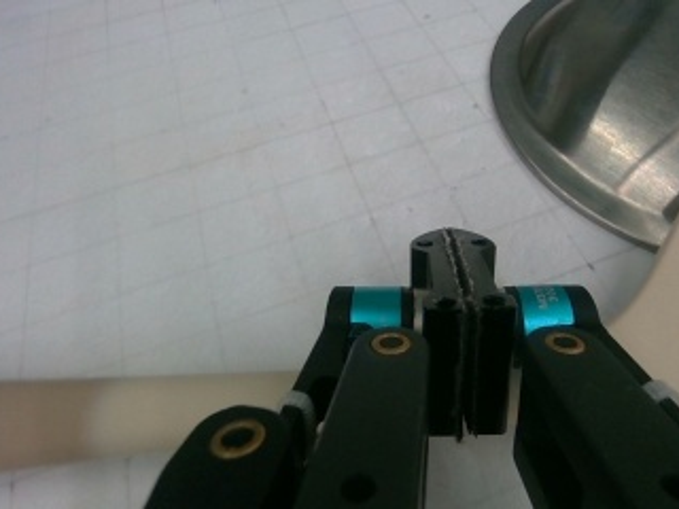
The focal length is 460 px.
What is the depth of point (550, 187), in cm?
13.3
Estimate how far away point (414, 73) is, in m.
0.164
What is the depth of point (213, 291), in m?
0.121
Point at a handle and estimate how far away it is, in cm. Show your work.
Pixel: (111, 418)
Endpoints: (121, 379), (124, 455)
Apparent span = √((124 − 121)² + (455 − 379)²) = 76 px
Physical span ≈ 1.7 cm
Distance from the camera = focal length × physical span / apparent span = 460 × 1.7 / 76 = 10.3 cm
